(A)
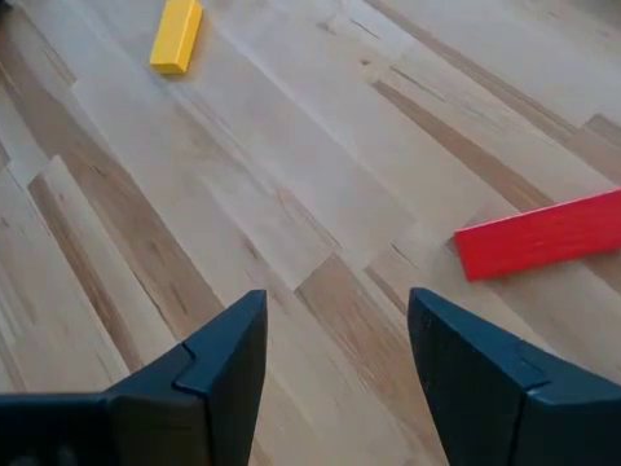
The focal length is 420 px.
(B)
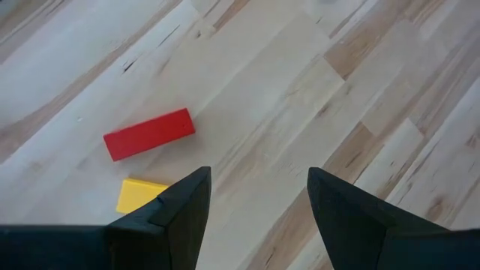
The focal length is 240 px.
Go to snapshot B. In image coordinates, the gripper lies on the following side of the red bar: right.
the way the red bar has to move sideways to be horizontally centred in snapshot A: left.
